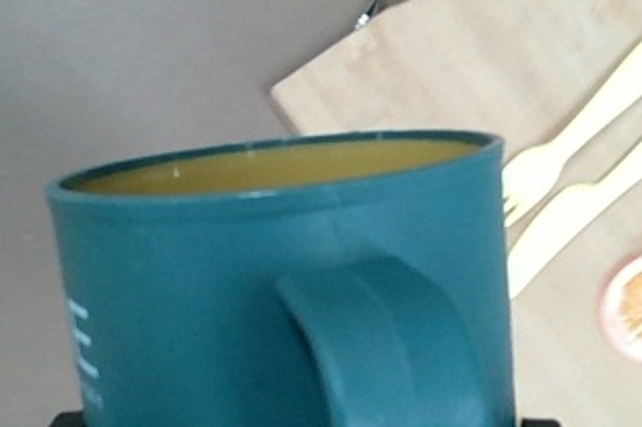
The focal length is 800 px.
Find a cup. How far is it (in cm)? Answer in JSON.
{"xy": [292, 304], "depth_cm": 9.8}
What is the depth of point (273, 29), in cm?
44.4
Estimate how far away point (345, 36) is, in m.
0.450
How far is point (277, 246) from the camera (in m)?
0.099
